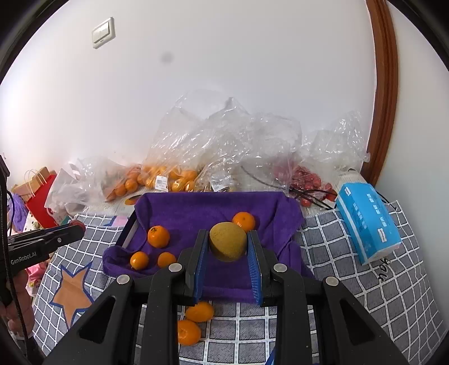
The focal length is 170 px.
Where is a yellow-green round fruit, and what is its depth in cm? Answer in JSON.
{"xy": [228, 242], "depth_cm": 10.7}
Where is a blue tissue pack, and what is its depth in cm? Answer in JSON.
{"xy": [373, 231], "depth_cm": 20.3}
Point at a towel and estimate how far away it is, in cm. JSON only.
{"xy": [184, 213], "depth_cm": 37.3}
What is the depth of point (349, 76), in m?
0.301
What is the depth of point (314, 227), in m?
0.301
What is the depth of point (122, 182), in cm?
44.7
